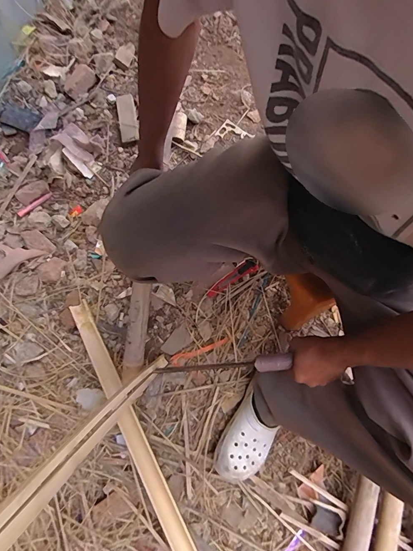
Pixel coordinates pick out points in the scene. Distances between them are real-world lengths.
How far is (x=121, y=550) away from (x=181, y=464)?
200 mm

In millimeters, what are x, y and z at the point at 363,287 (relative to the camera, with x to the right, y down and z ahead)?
(209, 16, 424)

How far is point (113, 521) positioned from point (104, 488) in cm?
6.5

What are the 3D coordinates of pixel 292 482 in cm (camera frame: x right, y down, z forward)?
(19.1, 45.7, 70.5)

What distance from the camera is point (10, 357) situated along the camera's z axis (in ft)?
2.446

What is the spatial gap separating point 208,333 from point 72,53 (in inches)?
34.48

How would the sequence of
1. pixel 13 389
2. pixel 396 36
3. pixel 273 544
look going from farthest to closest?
pixel 13 389 > pixel 273 544 > pixel 396 36

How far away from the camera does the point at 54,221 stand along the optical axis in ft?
2.731

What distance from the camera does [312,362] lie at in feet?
1.721

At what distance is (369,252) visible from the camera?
1.396 feet

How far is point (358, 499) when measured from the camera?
2.084 ft

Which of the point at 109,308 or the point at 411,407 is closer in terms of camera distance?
the point at 411,407

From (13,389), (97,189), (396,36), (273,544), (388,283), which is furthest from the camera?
(97,189)

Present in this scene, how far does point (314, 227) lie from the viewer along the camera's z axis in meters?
0.445

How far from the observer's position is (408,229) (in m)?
0.311

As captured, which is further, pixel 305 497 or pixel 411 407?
pixel 305 497

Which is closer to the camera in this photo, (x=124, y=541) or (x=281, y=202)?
(x=281, y=202)

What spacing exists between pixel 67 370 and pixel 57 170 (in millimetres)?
498

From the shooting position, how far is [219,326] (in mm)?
781

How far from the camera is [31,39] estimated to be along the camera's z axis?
909 millimetres

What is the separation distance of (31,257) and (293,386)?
67.5cm

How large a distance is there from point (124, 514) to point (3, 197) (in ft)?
2.613

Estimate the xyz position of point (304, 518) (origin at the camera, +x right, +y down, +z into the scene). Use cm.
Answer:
(20.4, 50.4, 66.2)
